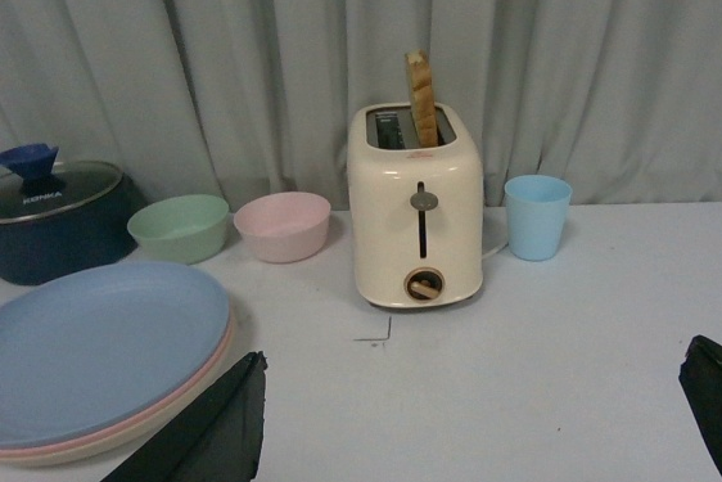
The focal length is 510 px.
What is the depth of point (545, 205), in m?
0.556
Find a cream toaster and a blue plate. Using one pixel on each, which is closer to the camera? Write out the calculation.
Cream toaster: at (415, 196), depth ≈ 43.8 cm
Blue plate: at (100, 342), depth ≈ 48.5 cm
Compare the depths: 43.8 < 48.5
Closer to the camera: cream toaster
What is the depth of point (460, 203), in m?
0.466
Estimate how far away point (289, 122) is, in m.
0.636
